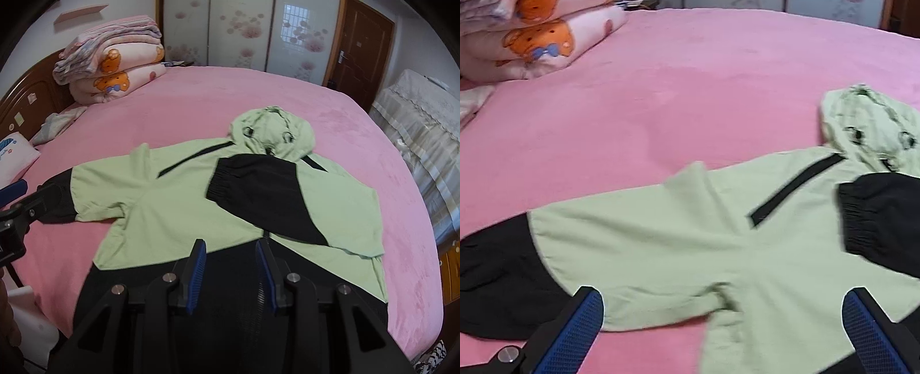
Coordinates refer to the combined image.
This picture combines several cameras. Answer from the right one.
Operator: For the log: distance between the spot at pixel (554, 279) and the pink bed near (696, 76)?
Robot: My estimate is 58.6 cm.
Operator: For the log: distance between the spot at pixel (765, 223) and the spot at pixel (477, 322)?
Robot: My estimate is 40.3 cm.
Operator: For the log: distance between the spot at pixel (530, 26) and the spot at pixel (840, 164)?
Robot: My estimate is 96.2 cm.
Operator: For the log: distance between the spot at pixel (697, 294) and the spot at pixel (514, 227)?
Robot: My estimate is 29.2 cm.
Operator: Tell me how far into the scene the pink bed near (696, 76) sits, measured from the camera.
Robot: Approximately 74.3 cm.
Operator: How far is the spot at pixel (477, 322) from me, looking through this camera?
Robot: 30.4 cm or so.
